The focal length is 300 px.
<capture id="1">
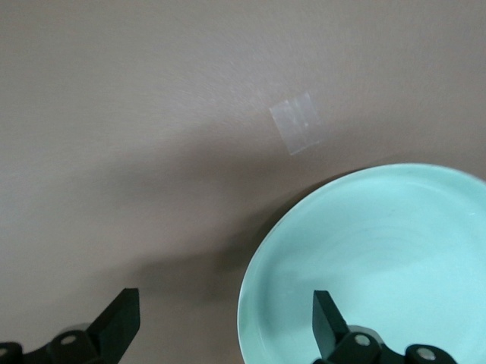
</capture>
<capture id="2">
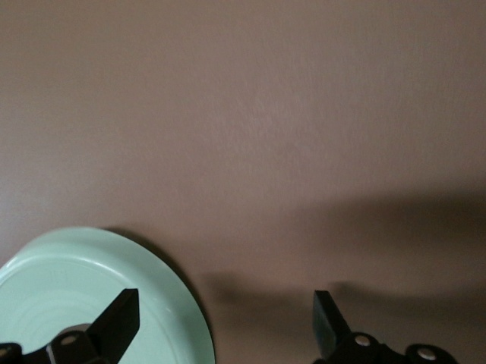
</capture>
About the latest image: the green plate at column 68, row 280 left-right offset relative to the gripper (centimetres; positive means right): -11
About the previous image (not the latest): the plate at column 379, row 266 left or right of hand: right
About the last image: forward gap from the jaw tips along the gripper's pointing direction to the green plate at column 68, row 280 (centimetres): 4
